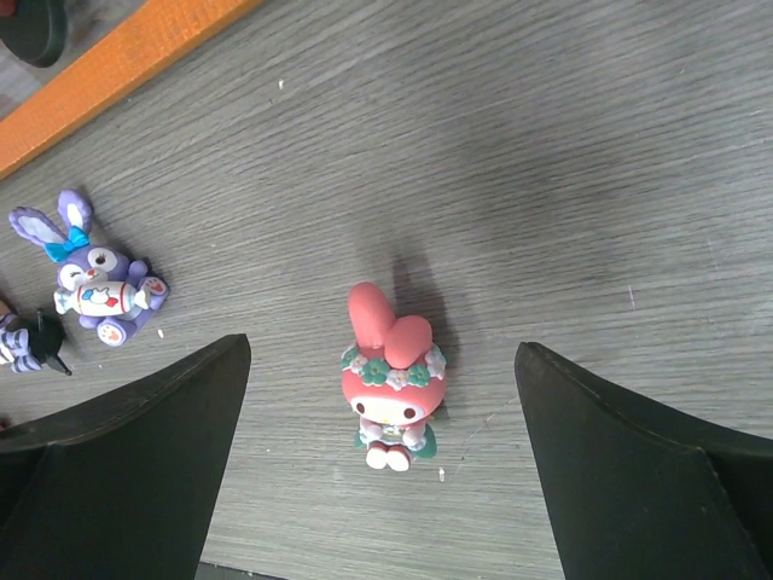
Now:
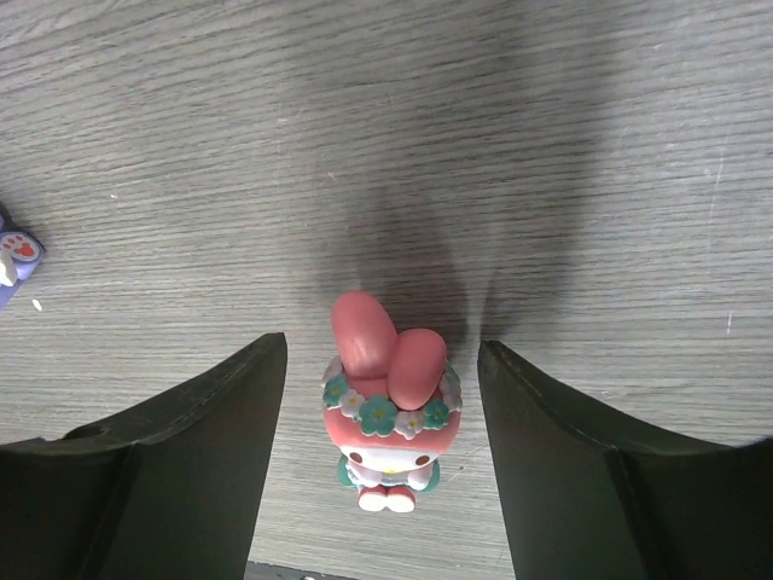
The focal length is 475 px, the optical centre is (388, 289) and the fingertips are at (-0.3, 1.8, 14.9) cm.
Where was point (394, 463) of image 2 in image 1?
[388, 412]
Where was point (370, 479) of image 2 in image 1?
[373, 434]
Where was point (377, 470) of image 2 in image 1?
[376, 422]
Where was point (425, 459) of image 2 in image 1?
[412, 413]
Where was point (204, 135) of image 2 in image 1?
[267, 197]
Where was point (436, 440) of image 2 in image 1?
[419, 396]
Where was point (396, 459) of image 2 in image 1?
[389, 409]
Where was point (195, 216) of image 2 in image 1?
[261, 253]
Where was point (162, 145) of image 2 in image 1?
[242, 207]
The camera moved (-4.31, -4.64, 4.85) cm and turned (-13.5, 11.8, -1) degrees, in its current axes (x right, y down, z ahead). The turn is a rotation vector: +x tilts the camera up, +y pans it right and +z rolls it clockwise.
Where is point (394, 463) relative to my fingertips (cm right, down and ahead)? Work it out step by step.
Match in image 1: (388, 412)
Lens distortion: small
Without the rotation = (388, 412) rotated by (13.5, -11.8, 1) degrees = (289, 298)
Shift in y = 298 - 463 = -165 px
Pixels from centre = 298 - 289 = 9 px
Depth = (focal length * move down - pixels from centre * move ahead) / shift = (475 * (-4.64) - 9 * 4.85) / (-165) = (-2204 - 43.65) / (-165) = -2247.65 / (-165) = 13.6 cm
Right of the camera = (x - centre x) * depth / focal length = (394 - 388) * 13.6 / 475 = 0.2 cm
Down from the camera = (y - centre y) * depth / focal length = (463 - 289) * 13.6 / 475 = 5.0 cm
Offset = (right, down, depth) - fingertips = (0.2, 5.0, 13.6) - (-0.3, 1.8, 14.9) = (0.5, 3.2, -1.3) cm
Would the fingertips close on that exact spot? maybe
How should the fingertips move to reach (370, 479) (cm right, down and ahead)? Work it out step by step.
Match in image 1: (373, 434)
Lens distortion: small
Without the rotation = (373, 434) rotated by (13.5, -11.8, 1) degrees = (274, 319)
Shift in y = 319 - 479 = -160 px
Pixels from centre = 319 - 289 = 30 px
Depth = (focal length * move down - pixels from centre * move ahead) / shift = (475 * (-4.64) - 30 * 4.85) / (-160) = (-2204 - 145.5) / (-160) = -2349.5 / (-160) = 14.7 cm
Right of the camera = (x - centre x) * depth / focal length = (370 - 388) * 14.7 / 475 = -0.6 cm
Down from the camera = (y - centre y) * depth / focal length = (479 - 289) * 14.7 / 475 = 5.9 cm
Offset = (right, down, depth) - fingertips = (-0.6, 5.9, 14.7) - (-0.3, 1.8, 14.9) = (-0.3, 4.1, -0.2) cm
Would the fingertips close on that exact spot? no
